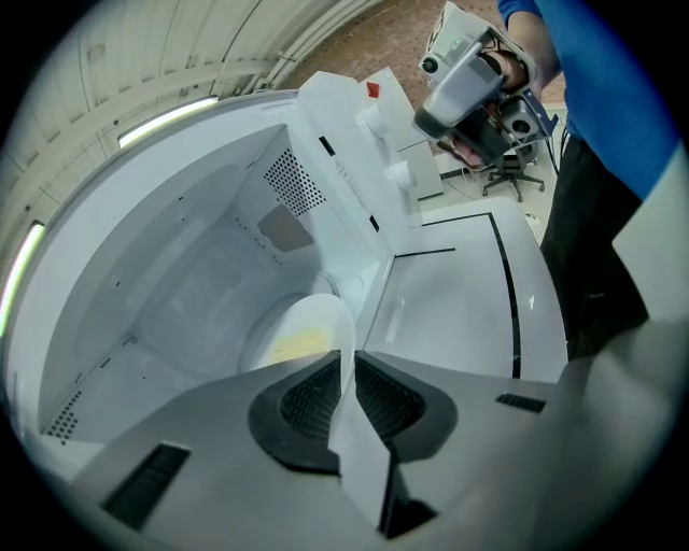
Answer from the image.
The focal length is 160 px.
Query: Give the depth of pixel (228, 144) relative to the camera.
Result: 2.8 inches
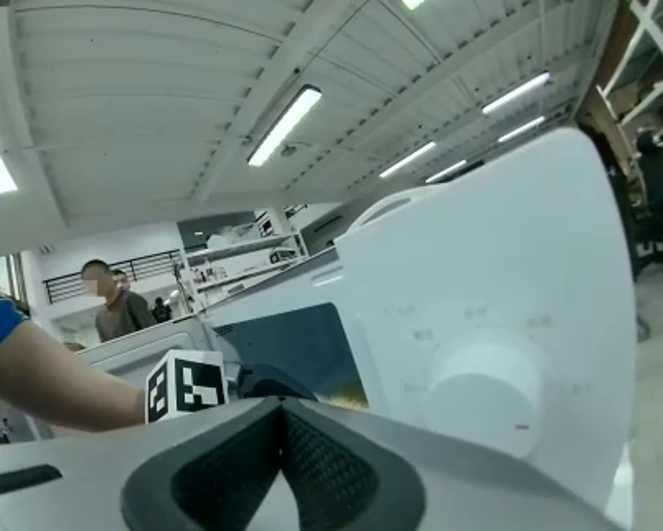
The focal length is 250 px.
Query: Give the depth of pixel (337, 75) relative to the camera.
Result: 88.6 inches
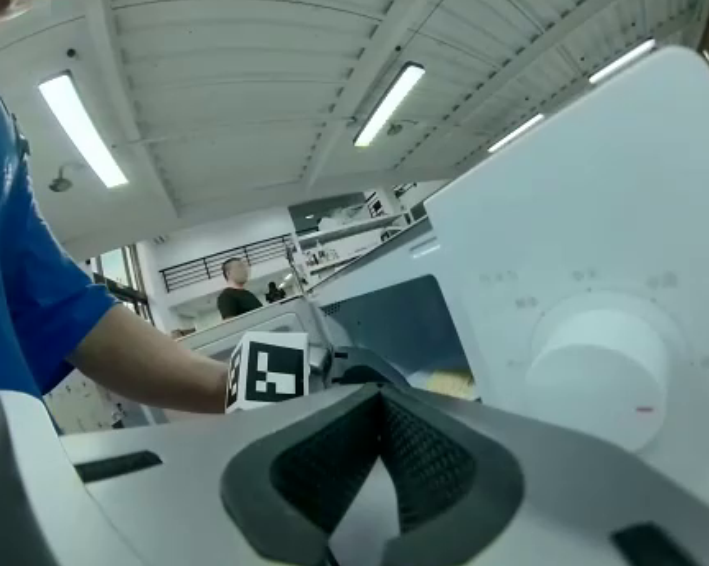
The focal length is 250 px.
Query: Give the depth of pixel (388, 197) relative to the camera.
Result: 159.2 inches
